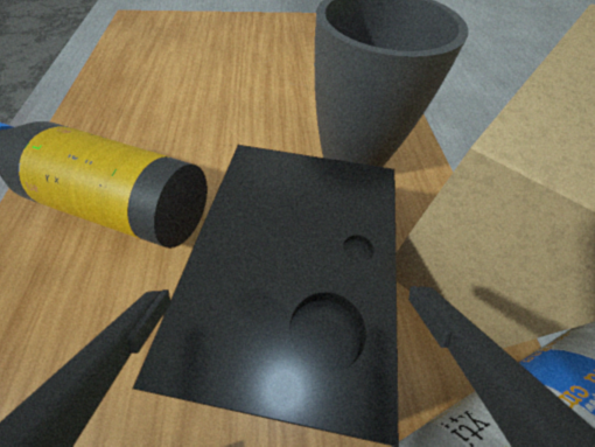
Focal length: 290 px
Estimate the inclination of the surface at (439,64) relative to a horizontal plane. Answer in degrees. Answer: 88
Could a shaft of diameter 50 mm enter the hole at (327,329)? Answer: no
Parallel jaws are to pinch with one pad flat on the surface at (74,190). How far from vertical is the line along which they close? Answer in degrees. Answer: 51
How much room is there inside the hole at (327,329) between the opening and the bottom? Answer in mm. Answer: 10
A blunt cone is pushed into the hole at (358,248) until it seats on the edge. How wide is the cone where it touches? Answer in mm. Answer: 13
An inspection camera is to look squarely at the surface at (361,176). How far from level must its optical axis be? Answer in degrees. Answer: 90
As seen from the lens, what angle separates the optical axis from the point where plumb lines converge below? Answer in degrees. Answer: 33
